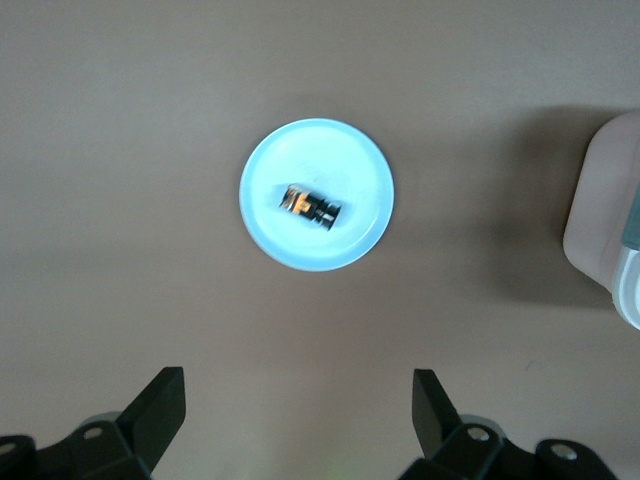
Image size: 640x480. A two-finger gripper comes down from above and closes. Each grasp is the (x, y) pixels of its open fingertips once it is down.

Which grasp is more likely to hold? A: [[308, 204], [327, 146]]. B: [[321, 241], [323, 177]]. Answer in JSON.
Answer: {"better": "B", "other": "too_narrow"}

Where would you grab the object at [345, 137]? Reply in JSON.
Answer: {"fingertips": [[317, 238], [318, 176]]}

